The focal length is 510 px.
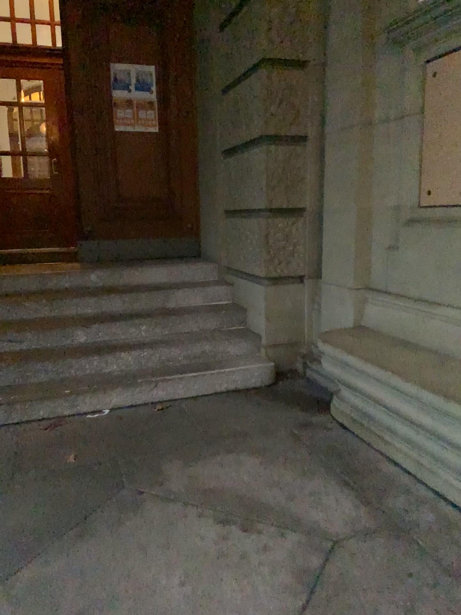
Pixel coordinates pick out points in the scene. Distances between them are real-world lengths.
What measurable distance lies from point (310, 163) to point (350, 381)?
174 centimetres

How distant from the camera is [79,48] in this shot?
469 cm

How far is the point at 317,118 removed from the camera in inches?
147

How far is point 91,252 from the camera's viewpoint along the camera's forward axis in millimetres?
4941

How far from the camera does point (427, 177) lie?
2771mm

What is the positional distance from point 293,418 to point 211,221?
2464 mm

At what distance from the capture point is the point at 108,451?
8.85 feet

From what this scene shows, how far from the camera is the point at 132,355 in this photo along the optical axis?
3.71 metres

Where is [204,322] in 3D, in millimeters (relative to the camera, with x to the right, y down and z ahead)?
(-206, 172, 4121)

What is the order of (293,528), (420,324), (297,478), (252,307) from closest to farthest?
(293,528) < (297,478) < (420,324) < (252,307)

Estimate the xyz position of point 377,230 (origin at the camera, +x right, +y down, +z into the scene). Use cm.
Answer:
(94, -45, 324)

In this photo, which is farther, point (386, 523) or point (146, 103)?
point (146, 103)

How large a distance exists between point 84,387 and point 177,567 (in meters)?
1.83

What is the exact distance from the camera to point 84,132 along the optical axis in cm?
479

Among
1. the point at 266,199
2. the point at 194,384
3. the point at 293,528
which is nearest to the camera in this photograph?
the point at 293,528

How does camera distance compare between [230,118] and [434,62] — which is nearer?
[434,62]

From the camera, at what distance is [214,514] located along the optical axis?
2.11 m

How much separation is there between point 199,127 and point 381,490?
380 centimetres

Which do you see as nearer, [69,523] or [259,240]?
[69,523]

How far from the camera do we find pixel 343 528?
78.3 inches

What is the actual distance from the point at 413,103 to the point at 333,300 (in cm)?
134

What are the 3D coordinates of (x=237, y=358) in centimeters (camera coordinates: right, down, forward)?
(6, 43, 381)

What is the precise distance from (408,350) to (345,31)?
2035mm
